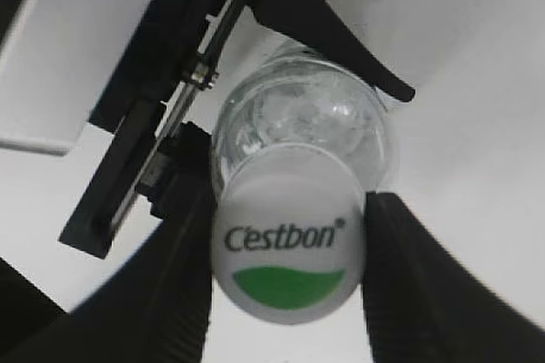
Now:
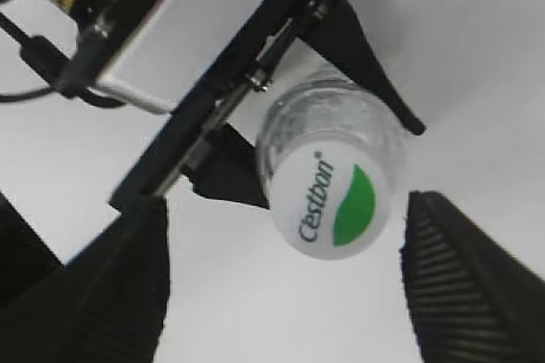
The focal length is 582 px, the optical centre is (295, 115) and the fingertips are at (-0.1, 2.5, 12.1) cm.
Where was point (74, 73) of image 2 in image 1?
out of view
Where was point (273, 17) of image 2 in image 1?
out of view
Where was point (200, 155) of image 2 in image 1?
[156, 168]
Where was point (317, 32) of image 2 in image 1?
[262, 4]
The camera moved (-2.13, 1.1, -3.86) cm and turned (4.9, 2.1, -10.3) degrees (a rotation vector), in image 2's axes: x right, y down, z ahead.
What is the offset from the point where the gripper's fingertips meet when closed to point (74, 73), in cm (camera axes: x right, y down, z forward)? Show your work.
In image 1: out of view, so can't triangulate
Estimated depth: about 16.3 cm
Right of the camera = (x - centre x) * depth / focal length = (74 - 295) * 16.3 / 582 = -6.2 cm
Down from the camera = (y - centre y) * depth / focal length = (73 - 115) * 16.3 / 582 = -1.2 cm
From the fingertips = (right, down, depth) - fingertips = (-6.2, -1.2, 16.3) - (-0.1, 2.5, 12.1) = (-6.1, -3.7, 4.2) cm
Is that point where the fingertips would close? no
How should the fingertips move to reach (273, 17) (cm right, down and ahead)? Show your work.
In image 1: out of view, so can't triangulate
Estimated depth: about 22.5 cm
Right of the camera = (x - centre x) * depth / focal length = (273 - 295) * 22.5 / 582 = -0.9 cm
Down from the camera = (y - centre y) * depth / focal length = (17 - 115) * 22.5 / 582 = -3.8 cm
From the fingertips = (right, down, depth) - fingertips = (-0.9, -3.8, 22.5) - (-0.1, 2.5, 12.1) = (-0.8, -6.3, 10.4) cm
Is that point where the fingertips would close? no
